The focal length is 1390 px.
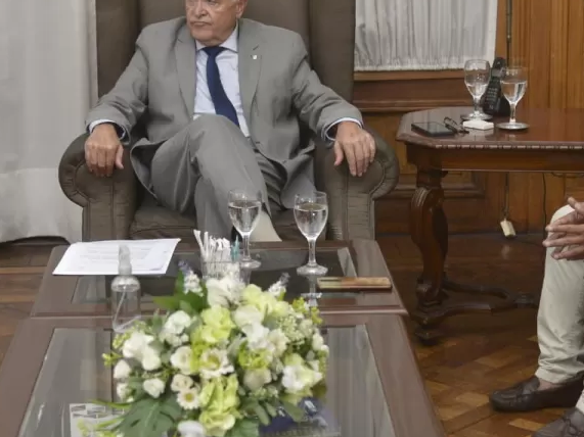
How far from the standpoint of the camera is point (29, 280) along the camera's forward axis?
439cm

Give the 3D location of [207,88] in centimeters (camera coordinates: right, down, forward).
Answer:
(-24, -36, 384)

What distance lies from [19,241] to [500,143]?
196cm

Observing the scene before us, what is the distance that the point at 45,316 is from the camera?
2595 millimetres

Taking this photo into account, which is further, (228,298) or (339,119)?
(339,119)

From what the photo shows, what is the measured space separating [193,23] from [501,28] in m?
1.29

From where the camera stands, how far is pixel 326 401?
2224mm

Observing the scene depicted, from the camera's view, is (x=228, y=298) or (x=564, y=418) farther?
(x=564, y=418)

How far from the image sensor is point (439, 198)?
12.1ft

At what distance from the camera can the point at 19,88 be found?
461cm

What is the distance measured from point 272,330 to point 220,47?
6.46 feet

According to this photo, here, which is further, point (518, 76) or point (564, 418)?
point (518, 76)

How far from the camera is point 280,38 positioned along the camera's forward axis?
3.87 meters

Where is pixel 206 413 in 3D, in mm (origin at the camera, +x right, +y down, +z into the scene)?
(-119, 269, 1919)

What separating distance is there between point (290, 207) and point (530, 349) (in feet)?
2.48

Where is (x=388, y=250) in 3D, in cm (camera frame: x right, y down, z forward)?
(32, 11, 468)

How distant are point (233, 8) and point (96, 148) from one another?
618 millimetres

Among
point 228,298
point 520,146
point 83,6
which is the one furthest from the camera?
point 83,6

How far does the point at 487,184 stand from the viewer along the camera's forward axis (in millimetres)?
4789

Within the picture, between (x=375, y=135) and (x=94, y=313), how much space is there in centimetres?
124

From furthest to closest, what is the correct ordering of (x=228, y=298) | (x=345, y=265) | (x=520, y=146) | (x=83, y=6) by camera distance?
(x=83, y=6) > (x=520, y=146) > (x=345, y=265) > (x=228, y=298)

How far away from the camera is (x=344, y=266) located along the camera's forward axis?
9.57ft

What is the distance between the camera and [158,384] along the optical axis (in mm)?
1929
